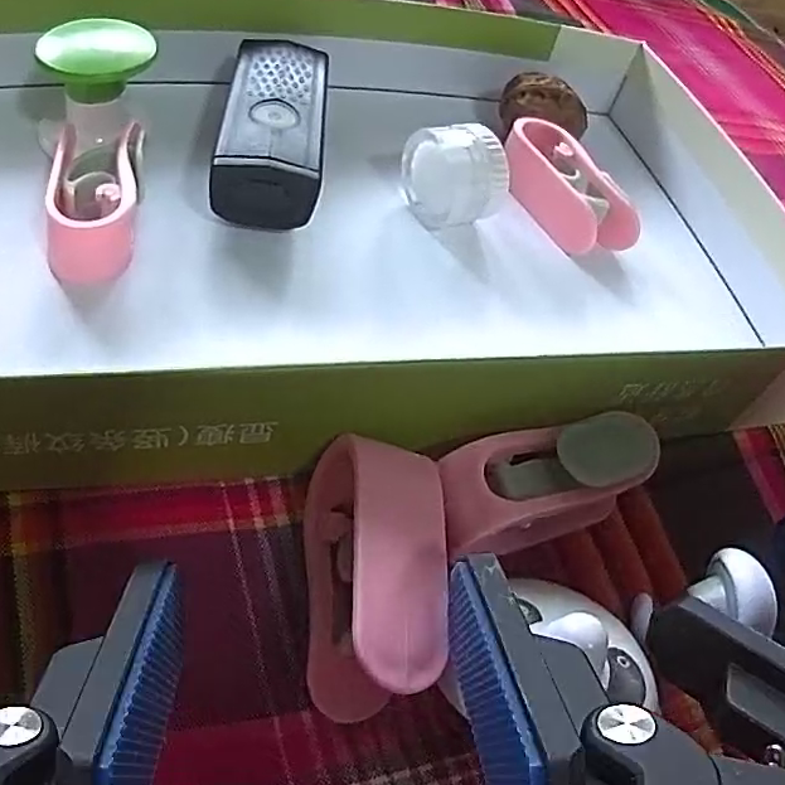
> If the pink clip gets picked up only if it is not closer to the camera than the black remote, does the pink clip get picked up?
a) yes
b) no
b
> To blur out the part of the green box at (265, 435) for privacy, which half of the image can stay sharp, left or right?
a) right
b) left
a
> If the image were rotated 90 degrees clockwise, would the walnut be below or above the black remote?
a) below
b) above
a
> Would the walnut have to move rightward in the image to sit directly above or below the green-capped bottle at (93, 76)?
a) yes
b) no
b
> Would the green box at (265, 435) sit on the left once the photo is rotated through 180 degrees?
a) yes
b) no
b
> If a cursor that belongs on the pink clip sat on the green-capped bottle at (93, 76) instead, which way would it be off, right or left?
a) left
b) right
a
